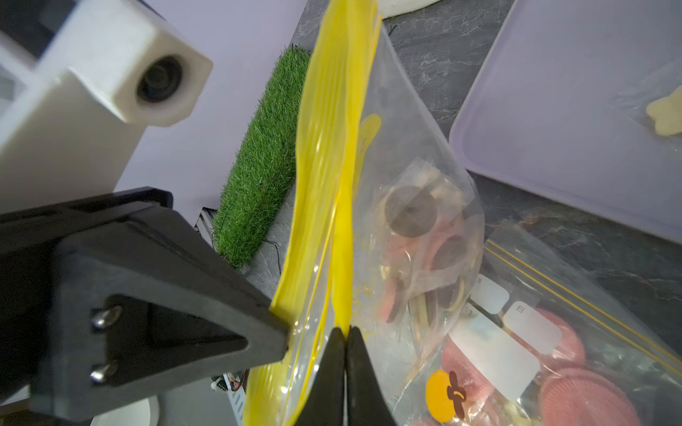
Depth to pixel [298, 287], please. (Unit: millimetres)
Its depth is about 100 millimetres.

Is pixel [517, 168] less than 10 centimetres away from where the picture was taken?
No

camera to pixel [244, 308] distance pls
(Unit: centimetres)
I'd estimate 9.7 centimetres.

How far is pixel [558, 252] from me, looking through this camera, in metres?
Pixel [558, 252] sits about 0.173 metres away.

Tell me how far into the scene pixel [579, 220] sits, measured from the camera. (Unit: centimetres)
Somewhere near 16.9 centimetres.

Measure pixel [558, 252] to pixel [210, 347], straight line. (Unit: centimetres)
It's about 22.5 centimetres.

